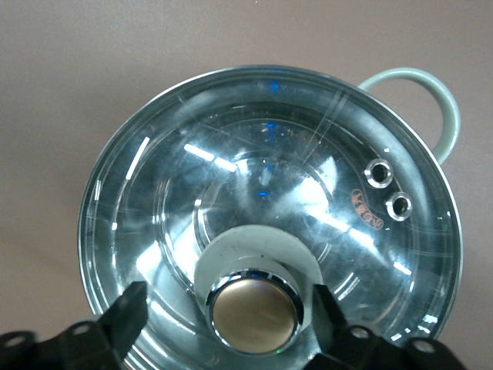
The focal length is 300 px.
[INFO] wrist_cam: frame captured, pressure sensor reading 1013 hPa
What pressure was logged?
1013 hPa

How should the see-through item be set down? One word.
Gently

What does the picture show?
A robot gripper is above a clear glass lid with a gold-coloured knob, on a pot with a pale green handle, on a brownish surface.

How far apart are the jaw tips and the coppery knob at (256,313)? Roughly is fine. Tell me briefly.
The straight-line distance between the gripper tips and the coppery knob at (256,313) is 25 mm.

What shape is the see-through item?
Round, like a disc

